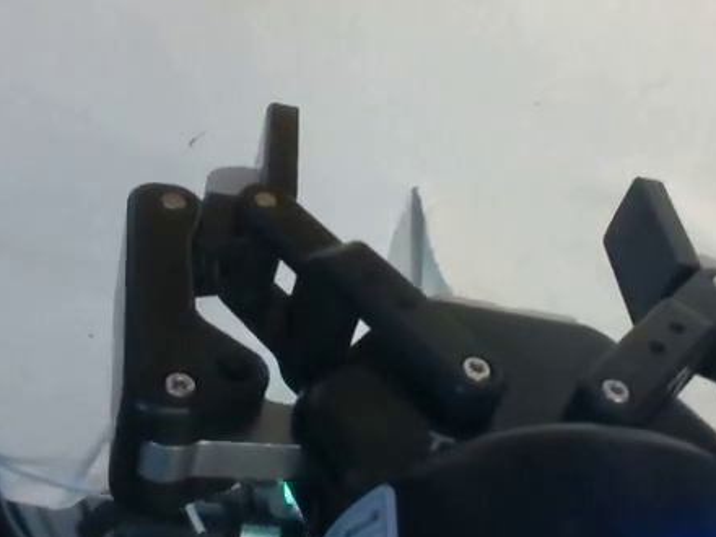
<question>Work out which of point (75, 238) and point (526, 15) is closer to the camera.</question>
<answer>Point (526, 15).</answer>
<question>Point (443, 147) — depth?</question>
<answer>67.4 cm.</answer>
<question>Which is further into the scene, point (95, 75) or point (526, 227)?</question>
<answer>Point (526, 227).</answer>
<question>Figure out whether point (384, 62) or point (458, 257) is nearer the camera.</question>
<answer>Point (384, 62).</answer>
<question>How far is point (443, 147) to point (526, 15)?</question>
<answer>10.6 cm.</answer>
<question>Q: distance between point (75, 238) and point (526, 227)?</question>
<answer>32.7 cm.</answer>
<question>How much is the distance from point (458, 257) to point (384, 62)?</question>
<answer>18.2 cm.</answer>
